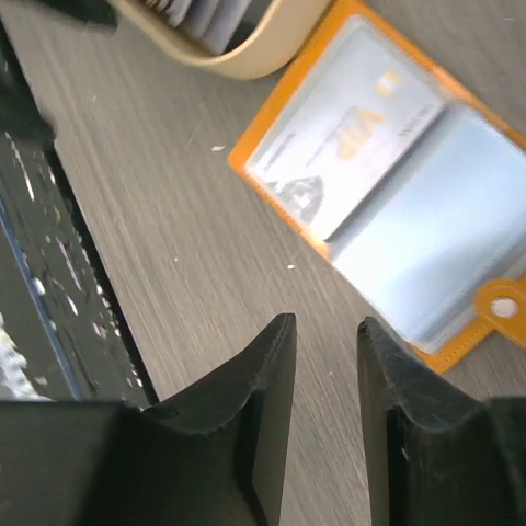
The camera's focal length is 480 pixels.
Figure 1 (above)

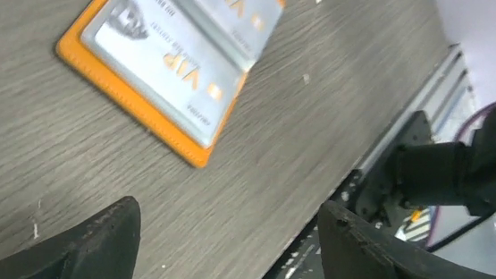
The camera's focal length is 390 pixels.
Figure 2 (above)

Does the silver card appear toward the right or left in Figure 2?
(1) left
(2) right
(1) left
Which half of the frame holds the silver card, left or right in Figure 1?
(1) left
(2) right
(2) right
